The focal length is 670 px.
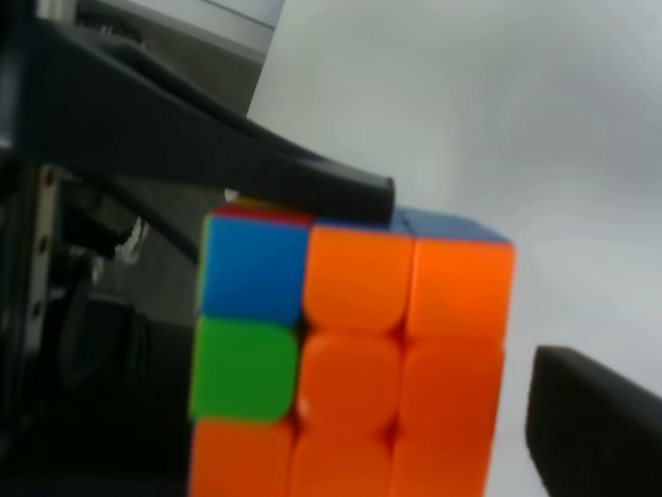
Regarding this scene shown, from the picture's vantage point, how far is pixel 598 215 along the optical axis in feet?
1.152

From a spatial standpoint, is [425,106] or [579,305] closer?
[579,305]

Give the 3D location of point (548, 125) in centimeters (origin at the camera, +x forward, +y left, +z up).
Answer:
(39.3, -12.6, 7.1)

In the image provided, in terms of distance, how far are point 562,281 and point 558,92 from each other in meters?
0.112

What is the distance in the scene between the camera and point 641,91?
0.345m

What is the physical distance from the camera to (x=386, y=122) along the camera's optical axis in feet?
1.766

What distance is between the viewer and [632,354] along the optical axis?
0.321 meters

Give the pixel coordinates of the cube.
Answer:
[354, 367]

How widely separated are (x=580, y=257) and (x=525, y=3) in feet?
0.576

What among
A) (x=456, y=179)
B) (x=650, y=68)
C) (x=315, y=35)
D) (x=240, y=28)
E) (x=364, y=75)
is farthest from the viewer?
(x=240, y=28)

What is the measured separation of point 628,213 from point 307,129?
1.245 feet

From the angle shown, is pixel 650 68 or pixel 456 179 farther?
pixel 456 179

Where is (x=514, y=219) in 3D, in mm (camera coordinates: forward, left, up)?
(401, -109, 17)

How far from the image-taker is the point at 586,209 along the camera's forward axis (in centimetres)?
35.9

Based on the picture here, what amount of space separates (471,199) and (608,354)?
141 millimetres

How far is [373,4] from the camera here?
594mm

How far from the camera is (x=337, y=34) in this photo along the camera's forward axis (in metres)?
0.642

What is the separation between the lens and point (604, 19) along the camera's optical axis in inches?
14.71
